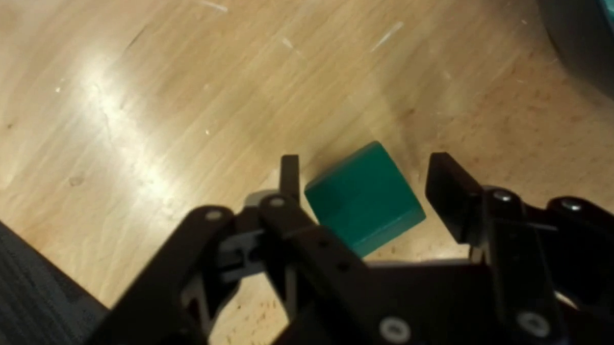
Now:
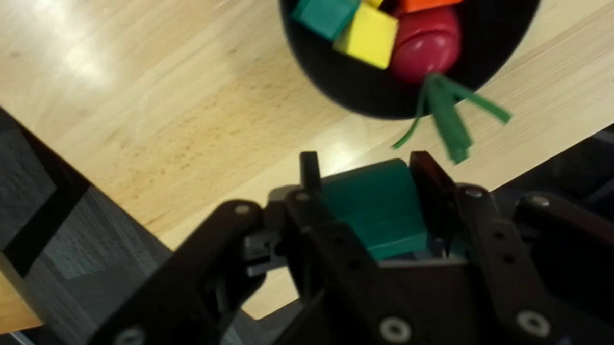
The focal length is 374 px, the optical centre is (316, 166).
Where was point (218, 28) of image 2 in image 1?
[347, 66]
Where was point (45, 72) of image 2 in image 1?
[93, 187]
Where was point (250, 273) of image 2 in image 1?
on the gripper
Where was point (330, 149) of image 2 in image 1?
hidden
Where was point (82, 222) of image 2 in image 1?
out of view
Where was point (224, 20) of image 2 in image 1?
[356, 52]
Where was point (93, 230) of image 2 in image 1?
out of view
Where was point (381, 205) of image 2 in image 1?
moved
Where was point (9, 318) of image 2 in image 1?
out of view
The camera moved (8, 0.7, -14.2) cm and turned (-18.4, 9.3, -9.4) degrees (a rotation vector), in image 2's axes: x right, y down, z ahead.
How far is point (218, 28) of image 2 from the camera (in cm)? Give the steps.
Match in image 1: (347, 66)
Lens distortion: small
Corrected for the turn = (347, 66) rotated by (18.4, -9.3, 9.4) degrees = (315, -77)
Shift in y = -77 - 28 = -105 px
Pixels from centre = -77 - 166 = -243 px
Depth = (focal length * move down - pixels from centre * move ahead) / shift = (374 * 0.7 - (-243) * (-14.2)) / (-105) = (261.8 - 3450.6) / (-105) = -3188.8 / (-105) = 30.4 cm
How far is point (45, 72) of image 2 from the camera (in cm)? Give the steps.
Match in image 1: (93, 187)
Lens distortion: small
Corrected for the turn = (93, 187) rotated by (18.4, -9.3, 9.4) degrees = (-5, 9)
Shift in y = 9 - 72 = -63 px
Pixels from centre = 9 - 166 = -157 px
Depth = (focal length * move down - pixels from centre * move ahead) / shift = (374 * 0.7 - (-157) * (-14.2)) / (-63) = (261.8 - 2229.4) / (-63) = -1967.6 / (-63) = 31.2 cm
